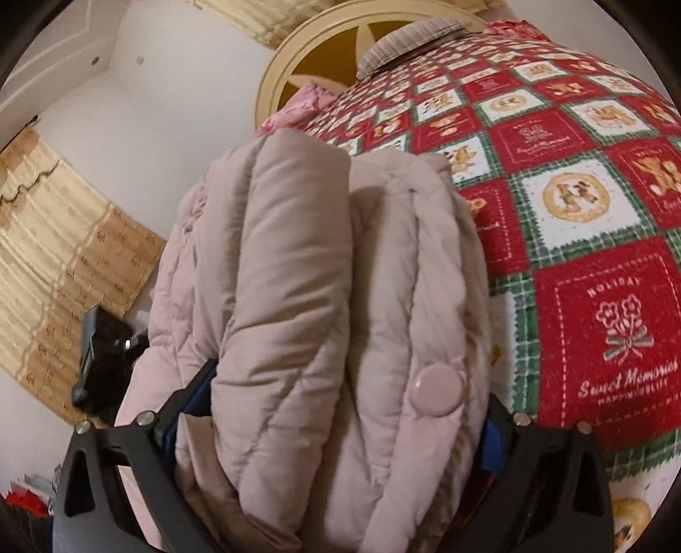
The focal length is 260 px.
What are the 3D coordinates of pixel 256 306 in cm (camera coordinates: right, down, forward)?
(-2.2, 0.5, 7.2)

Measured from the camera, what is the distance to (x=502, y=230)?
4.78 inches

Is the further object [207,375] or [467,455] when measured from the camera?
[207,375]

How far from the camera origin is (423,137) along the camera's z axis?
0.822 feet

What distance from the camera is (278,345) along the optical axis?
0.07 m

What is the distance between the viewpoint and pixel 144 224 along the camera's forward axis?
4.739 feet

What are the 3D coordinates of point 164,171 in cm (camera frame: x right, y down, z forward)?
(-133.8, -93.2, 158.1)

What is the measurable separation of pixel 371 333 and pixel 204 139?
7.987 ft

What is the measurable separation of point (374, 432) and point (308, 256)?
0.187ft

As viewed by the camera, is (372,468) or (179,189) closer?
(372,468)

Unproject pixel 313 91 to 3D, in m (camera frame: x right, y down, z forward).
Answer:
(-0.112, -1.118, 1.159)

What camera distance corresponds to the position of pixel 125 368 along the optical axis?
19.6 cm

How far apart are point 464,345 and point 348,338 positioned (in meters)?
0.04

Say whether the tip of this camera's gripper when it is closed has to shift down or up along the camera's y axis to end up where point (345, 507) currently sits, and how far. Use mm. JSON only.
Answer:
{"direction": "down", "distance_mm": 32}

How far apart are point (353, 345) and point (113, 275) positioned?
6.086 ft

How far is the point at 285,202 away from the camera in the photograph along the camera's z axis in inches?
2.98

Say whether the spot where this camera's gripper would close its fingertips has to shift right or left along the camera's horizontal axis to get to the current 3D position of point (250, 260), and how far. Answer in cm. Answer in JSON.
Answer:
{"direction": "left", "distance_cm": 2.6}

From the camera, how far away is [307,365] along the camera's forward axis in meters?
0.07

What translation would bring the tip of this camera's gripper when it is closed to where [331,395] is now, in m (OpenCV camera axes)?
(-0.002, -0.005, -0.057)

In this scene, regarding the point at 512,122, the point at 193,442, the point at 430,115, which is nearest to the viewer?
the point at 193,442

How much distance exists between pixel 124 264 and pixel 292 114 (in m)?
1.40

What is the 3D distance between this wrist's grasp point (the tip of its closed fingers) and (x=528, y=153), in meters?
0.20

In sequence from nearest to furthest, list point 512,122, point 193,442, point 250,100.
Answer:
point 193,442, point 512,122, point 250,100

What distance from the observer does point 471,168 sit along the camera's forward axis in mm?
167

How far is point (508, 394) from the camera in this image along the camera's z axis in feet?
0.26
